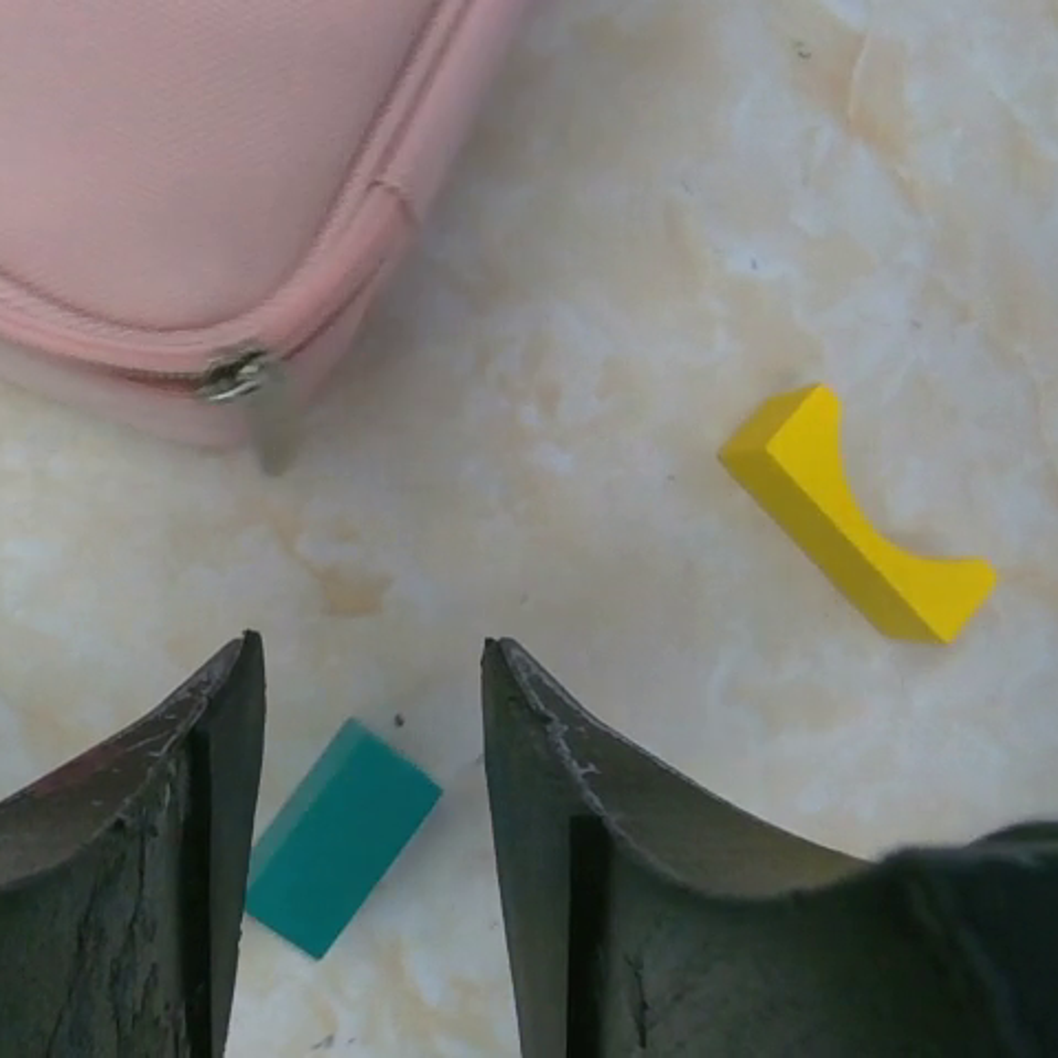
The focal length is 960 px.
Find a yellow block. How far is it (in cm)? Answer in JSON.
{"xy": [920, 596], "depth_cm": 25.2}
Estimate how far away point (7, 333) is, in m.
0.149
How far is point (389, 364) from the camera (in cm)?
25.2
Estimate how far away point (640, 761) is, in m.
0.100
